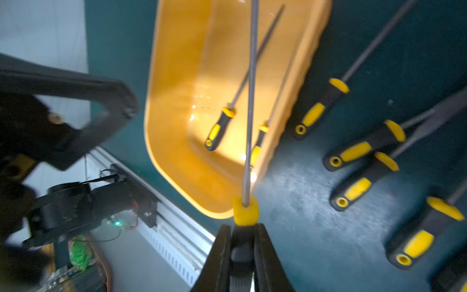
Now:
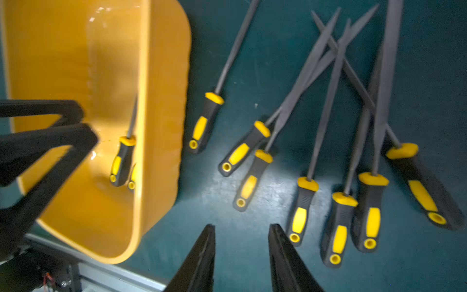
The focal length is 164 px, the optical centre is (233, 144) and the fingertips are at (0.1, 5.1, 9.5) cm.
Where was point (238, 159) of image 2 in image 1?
[352, 157]
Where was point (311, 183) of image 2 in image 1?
[452, 209]
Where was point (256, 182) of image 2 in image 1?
[368, 187]
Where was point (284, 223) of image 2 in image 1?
[385, 238]
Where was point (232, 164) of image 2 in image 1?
[344, 161]
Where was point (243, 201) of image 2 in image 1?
[345, 202]
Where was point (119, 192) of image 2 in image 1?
[207, 156]
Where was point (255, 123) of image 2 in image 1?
[386, 122]
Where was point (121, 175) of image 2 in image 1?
[216, 142]
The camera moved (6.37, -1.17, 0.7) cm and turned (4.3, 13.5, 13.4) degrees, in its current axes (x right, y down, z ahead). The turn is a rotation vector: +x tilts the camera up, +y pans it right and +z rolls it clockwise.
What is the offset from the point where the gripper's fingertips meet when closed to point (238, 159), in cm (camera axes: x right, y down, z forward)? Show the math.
Match in image 1: (352, 157)
Lens distortion: small
Corrected for the turn = (352, 157) rotated by (-4.3, -13.5, -13.4) degrees = (302, 147)
Disparity in x = 302 - 238 = 64 px
Pixels from centre = 302 - 233 = 69 px
Depth = (focal length × move right - pixels from centre × move ahead) / disparity = (164 × 6.37 - 69 × 0.7) / 64 = (1044.68 - 48.3) / 64 = 996.38 / 64 = 15.6 cm
Right of the camera = (x - centre x) × depth / focal length = (238 - 233) × 15.6 / 164 = 0.5 cm
Down from the camera = (y - centre y) × depth / focal length = (159 - 144) × 15.6 / 164 = 1.4 cm
Offset = (right, down, depth) - fingertips = (0.5, 1.4, 15.6) - (0.1, 5.1, 9.5) = (0.4, -3.7, 6.1) cm
Would closing now pinch that exact spot? no
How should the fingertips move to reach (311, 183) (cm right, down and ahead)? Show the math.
Match in image 1: (452, 209)
Lens distortion: small
Corrected for the turn = (452, 209) rotated by (-4.3, -13.5, -13.4) degrees = (379, 169)
Disparity in x = 379 - 311 = 68 px
Pixels from centre = 379 - 233 = 146 px
Depth = (focal length × move right - pixels from centre × move ahead) / disparity = (164 × 6.37 - 146 × 0.7) / 68 = (1044.68 - 102.2) / 68 = 942.48 / 68 = 13.9 cm
Right of the camera ≈ 6.6 cm
Down from the camera ≈ 3.0 cm
Offset = (right, down, depth) - fingertips = (6.6, 3.0, 13.9) - (0.1, 5.1, 9.5) = (6.5, -2.1, 4.4) cm
Would closing now pinch that exact spot? no
